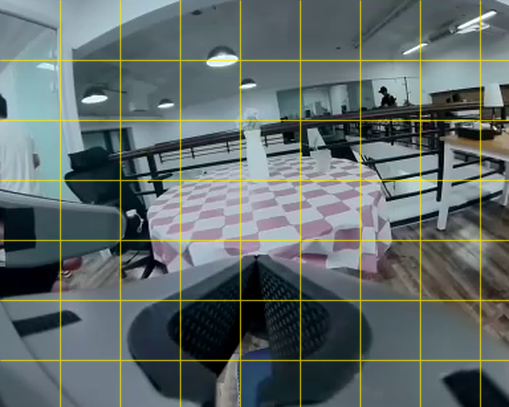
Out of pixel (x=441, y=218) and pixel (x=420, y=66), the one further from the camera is pixel (x=420, y=66).
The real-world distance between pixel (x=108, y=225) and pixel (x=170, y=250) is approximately 0.51 m.
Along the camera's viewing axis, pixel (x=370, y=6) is 2.40 m out.
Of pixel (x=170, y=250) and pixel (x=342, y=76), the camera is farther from pixel (x=342, y=76).
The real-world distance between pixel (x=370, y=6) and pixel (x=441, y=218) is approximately 4.24 m.
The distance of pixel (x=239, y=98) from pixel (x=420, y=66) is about 5.50 m.
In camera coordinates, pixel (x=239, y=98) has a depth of 4.78 m.
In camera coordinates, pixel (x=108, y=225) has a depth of 0.10 m.
